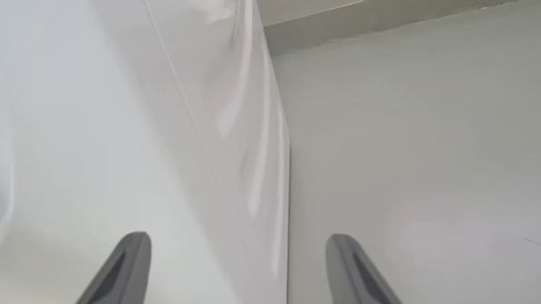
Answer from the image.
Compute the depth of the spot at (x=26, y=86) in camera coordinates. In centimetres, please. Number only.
22.6
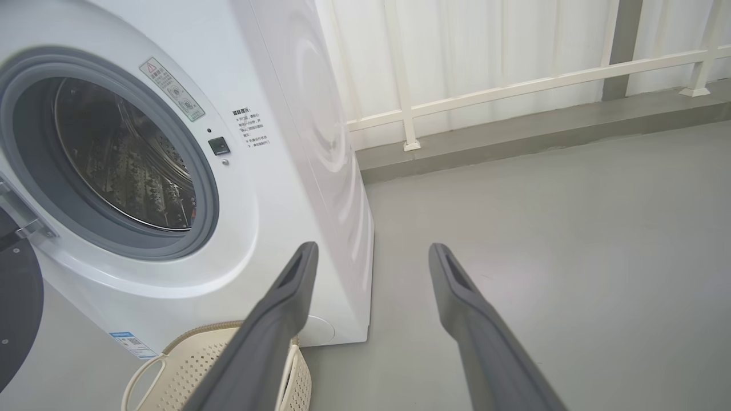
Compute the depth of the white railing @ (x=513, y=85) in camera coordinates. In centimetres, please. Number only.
113.8
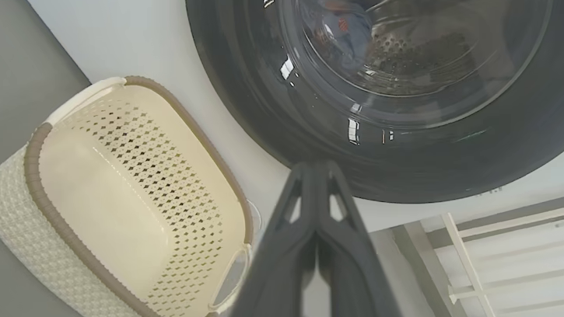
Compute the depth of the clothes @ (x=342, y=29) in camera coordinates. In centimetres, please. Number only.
44.7
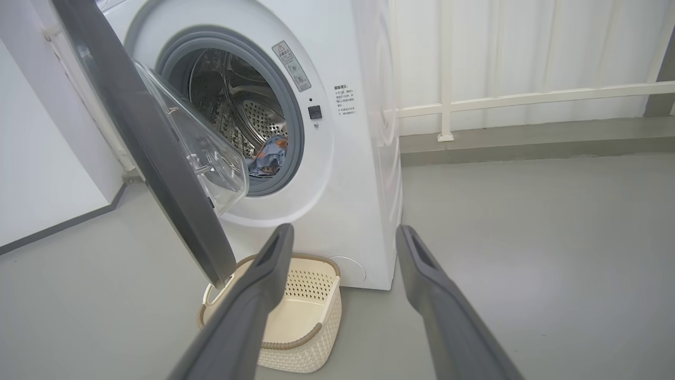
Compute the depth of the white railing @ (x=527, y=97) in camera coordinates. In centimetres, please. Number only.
111.9
